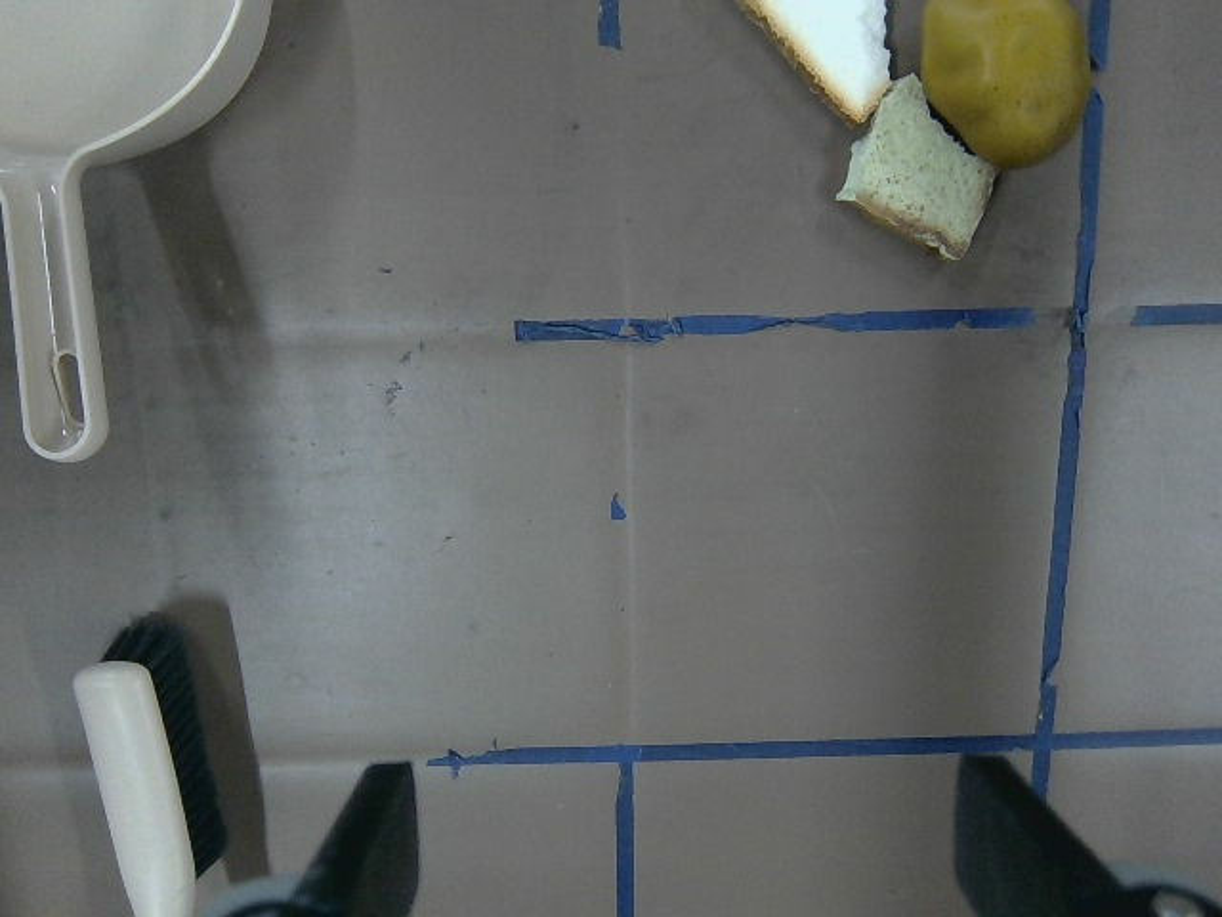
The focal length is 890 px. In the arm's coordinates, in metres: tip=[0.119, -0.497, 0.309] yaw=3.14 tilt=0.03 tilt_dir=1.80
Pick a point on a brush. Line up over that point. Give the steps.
Brush: pixel (138, 696)
Going straight down, the gripper lands at: (635, 485)
Offset right in the image ≈ -0.247 m
Offset up in the image ≈ -0.091 m
Image right, in the arm's axes = (cos(yaw), sin(yaw)) = (cos(3.14), sin(3.14)) = (-1.000, 0.002)
Image up, in the arm's axes = (-sin(yaw), cos(yaw)) = (-0.002, -1.000)
Move = offset right * image right + offset up * image up = -0.247 * (-1.000, 0.002) + (-0.091) * (-0.002, -1.000) = (0.247, 0.091) m
Goal = tip + move = (0.119, -0.497) + (0.247, 0.091) = (0.366, -0.406) m
Length of the move = sqrt(0.247^2 + 0.091^2) = 0.263 m
Lined up before the move (within 0.02 m)? 0.263 >= 0.02, so no
